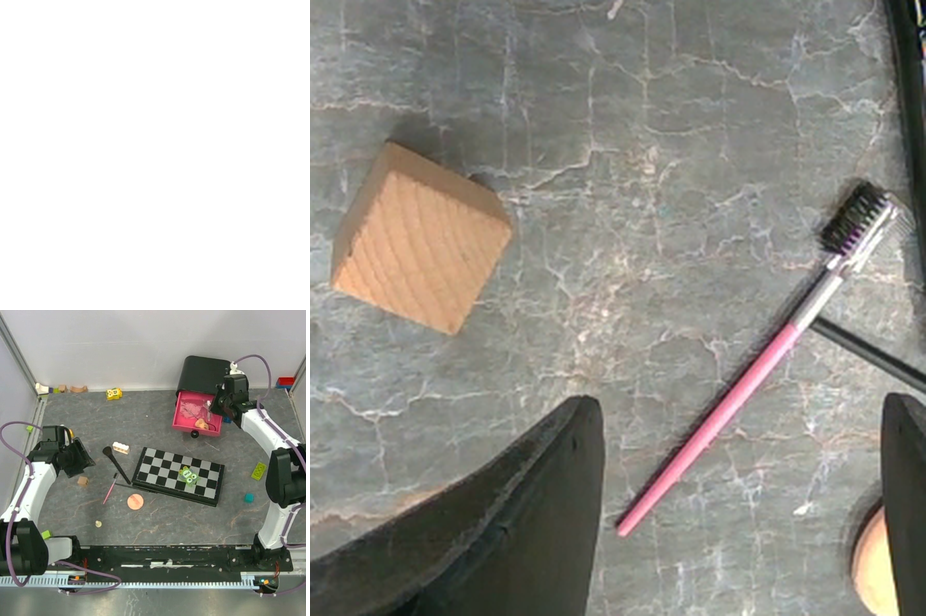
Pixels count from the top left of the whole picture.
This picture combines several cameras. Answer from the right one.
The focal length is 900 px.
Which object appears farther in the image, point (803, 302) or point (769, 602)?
point (769, 602)

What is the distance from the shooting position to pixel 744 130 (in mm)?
245

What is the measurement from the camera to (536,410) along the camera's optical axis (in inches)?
10.30

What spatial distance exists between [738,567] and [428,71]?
0.617ft

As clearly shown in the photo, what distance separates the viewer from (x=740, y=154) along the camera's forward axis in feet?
0.811

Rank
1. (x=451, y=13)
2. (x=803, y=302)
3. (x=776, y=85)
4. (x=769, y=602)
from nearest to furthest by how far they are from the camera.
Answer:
(x=451, y=13) → (x=776, y=85) → (x=803, y=302) → (x=769, y=602)

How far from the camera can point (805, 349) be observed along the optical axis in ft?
0.911

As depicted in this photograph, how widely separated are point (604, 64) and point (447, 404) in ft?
0.331

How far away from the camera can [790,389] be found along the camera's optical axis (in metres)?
0.282

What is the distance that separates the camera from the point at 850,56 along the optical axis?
24.4 centimetres

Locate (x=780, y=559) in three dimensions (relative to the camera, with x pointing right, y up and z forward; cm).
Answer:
(5.7, -8.8, 30.8)

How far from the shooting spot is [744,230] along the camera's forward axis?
25.6cm

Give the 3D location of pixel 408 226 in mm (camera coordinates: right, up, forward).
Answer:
(-45, 18, 203)

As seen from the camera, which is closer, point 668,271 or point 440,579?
point 440,579

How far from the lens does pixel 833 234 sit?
26.1cm

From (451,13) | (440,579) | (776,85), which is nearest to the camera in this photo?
(440,579)

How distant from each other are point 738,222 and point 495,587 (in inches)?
7.15

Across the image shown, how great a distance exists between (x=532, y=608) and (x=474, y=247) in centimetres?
12.0

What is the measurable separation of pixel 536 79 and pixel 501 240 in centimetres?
4.5

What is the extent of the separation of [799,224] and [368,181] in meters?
0.120

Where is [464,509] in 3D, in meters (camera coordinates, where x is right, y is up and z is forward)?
(-0.016, -0.021, 0.098)

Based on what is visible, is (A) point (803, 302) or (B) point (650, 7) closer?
(B) point (650, 7)

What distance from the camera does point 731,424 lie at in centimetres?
28.1
